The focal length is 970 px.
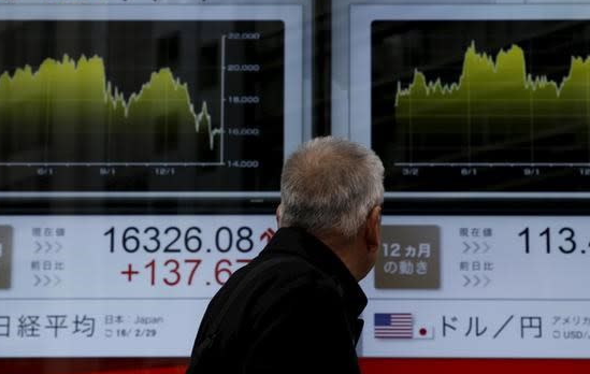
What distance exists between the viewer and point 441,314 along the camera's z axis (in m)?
4.14

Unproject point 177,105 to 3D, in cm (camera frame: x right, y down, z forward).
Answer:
(-52, -36, 432)

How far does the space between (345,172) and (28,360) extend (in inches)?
92.8

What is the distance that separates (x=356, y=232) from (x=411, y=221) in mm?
1828

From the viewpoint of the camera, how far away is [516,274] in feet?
13.6

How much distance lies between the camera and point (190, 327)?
4.20 meters

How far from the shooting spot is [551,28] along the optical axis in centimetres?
429

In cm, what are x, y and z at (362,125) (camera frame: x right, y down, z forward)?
(30, -27, 426)

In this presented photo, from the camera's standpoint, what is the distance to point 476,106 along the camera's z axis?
427 cm

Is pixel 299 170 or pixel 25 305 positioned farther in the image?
pixel 25 305

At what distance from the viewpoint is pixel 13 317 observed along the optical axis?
4243 millimetres

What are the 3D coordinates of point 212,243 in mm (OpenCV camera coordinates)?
(-361, 246, 4254)

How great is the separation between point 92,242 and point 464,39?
73.4 inches

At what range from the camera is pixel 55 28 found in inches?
174

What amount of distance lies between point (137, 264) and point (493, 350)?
5.19 feet

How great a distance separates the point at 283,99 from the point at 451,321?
1.21 metres

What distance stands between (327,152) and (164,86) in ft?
6.79

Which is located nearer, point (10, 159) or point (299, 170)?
point (299, 170)

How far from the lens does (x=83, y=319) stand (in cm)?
422

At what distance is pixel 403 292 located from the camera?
13.6 feet

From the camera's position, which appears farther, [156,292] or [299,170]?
[156,292]
